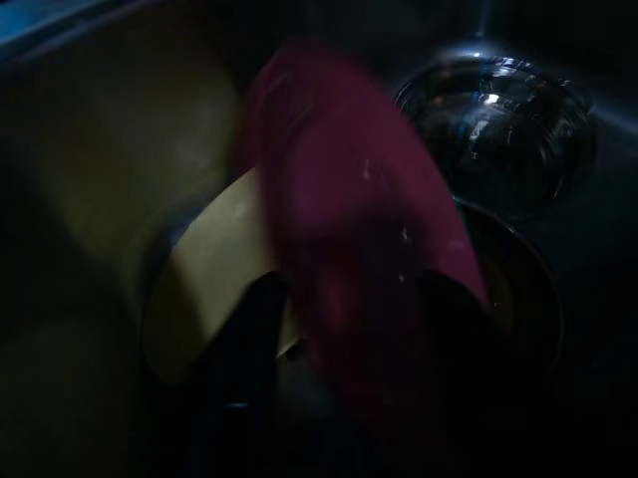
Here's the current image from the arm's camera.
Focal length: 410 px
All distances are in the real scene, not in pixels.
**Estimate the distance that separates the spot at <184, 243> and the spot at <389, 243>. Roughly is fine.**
133 millimeters

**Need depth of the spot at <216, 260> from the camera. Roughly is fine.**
263 millimeters

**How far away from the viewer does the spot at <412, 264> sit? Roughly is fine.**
225 millimeters

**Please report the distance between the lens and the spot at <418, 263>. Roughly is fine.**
232 millimeters

